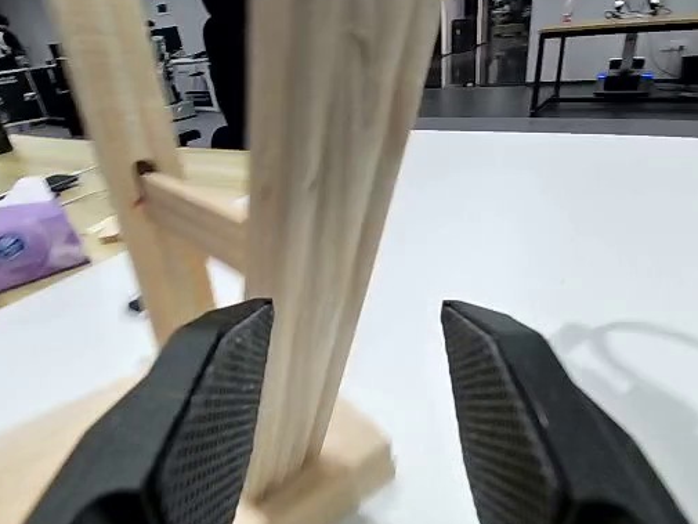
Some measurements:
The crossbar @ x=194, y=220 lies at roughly 15 centimetres from the camera.
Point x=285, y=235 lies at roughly 10 centimetres from the camera.
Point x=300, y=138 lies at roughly 9 centimetres from the camera.
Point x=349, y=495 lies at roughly 19 centimetres from the camera.
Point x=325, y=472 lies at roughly 18 centimetres from the camera.
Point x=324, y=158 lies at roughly 10 centimetres from the camera.
